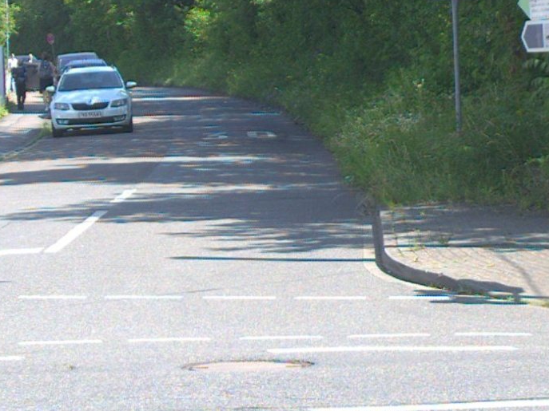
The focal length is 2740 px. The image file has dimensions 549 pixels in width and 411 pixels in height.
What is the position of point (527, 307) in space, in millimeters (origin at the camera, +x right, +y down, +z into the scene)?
(1801, 725, 19589)

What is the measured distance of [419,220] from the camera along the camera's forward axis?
26.3 m

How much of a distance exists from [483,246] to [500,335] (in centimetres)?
549

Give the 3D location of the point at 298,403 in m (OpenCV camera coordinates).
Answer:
(0.11, 0.95, 13.28)

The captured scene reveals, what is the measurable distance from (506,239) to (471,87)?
632 inches

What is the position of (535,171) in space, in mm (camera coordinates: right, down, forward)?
(2689, -343, 28347)

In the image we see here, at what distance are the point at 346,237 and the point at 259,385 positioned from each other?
11.8 meters

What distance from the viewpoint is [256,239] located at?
2583 centimetres

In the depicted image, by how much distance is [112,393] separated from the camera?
13.8 metres

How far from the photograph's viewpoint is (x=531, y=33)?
31883 mm

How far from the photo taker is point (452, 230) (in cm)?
2476

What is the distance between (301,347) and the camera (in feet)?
55.6

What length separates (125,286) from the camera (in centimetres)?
2161

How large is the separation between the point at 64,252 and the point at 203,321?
6.21 metres

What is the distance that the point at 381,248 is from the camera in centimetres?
2455

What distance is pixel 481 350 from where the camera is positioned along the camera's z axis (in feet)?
54.3

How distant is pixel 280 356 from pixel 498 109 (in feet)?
52.2
